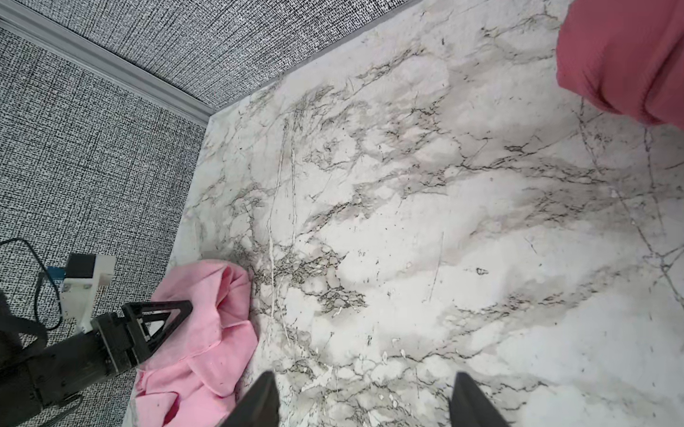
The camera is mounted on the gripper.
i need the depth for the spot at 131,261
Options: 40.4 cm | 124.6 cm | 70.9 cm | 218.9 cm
70.9 cm
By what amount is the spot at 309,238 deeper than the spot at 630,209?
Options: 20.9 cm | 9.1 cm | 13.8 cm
20.9 cm
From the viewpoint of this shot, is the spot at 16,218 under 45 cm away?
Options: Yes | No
No
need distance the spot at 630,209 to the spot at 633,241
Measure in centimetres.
1.8 cm
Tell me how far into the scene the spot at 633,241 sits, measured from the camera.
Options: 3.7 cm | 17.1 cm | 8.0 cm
17.1 cm
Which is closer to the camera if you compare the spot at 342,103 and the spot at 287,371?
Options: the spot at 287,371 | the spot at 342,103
the spot at 287,371
